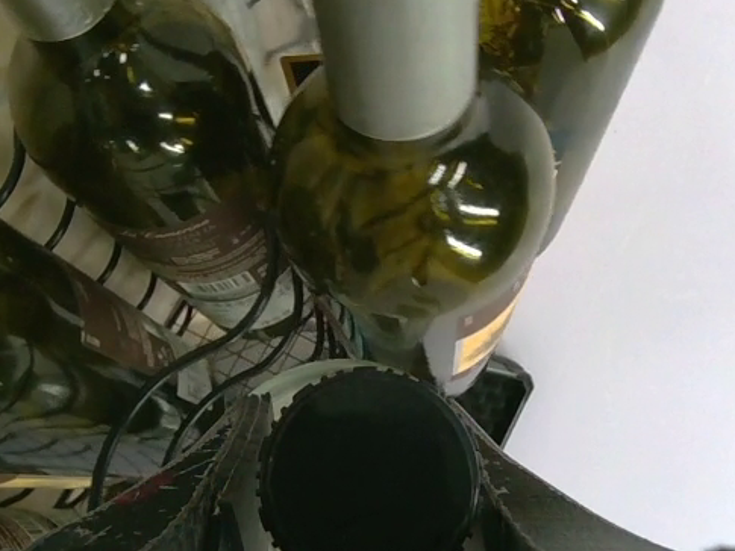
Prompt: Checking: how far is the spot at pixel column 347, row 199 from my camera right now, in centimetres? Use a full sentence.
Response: The estimated depth of the spot at pixel column 347, row 199 from the camera is 14.4 cm.

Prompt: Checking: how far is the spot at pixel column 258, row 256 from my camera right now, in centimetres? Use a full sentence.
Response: The estimated depth of the spot at pixel column 258, row 256 from the camera is 25.6 cm.

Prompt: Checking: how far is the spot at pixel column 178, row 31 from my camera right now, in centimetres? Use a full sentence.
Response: The estimated depth of the spot at pixel column 178, row 31 from the camera is 18.3 cm.

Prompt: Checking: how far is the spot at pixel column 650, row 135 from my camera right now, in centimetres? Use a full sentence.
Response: The estimated depth of the spot at pixel column 650, row 135 from the camera is 57.5 cm.

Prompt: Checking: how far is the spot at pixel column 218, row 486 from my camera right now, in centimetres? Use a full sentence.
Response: The estimated depth of the spot at pixel column 218, row 486 from the camera is 9.2 cm.

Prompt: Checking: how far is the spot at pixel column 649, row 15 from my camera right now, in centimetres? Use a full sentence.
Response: The estimated depth of the spot at pixel column 649, row 15 from the camera is 20.5 cm.

